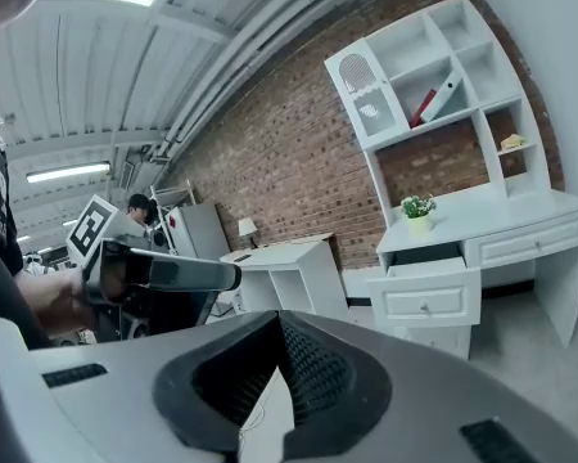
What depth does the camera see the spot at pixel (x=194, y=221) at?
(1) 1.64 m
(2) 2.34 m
(2)
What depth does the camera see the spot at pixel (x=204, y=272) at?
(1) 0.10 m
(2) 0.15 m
(2)
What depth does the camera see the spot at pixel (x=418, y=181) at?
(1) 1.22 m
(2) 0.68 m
(1)
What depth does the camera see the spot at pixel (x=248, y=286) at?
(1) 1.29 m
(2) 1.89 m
(2)
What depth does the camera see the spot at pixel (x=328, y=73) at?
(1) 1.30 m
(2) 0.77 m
(1)
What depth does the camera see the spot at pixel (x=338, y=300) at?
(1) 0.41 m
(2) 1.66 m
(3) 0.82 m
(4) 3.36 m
(2)
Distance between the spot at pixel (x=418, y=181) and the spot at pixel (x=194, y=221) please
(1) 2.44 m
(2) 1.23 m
(1)
